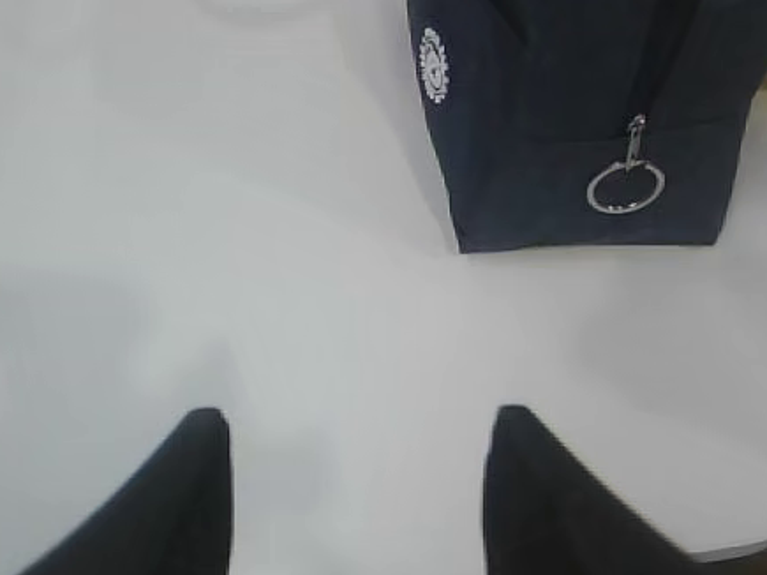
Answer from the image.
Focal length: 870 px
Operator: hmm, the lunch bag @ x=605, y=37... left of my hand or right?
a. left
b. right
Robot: b
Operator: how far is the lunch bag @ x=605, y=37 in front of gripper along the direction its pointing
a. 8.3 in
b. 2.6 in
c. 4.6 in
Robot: a
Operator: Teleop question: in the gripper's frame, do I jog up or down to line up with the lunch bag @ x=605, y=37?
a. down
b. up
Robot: b
